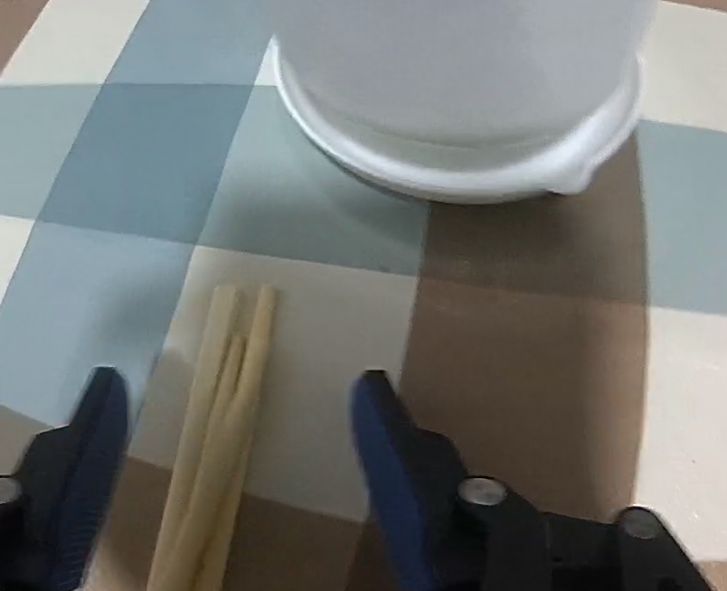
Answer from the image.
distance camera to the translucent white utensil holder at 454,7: 0.085 m
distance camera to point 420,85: 0.106 m
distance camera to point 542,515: 0.077 m
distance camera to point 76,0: 0.198 m
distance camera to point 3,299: 0.144 m
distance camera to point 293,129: 0.156 m
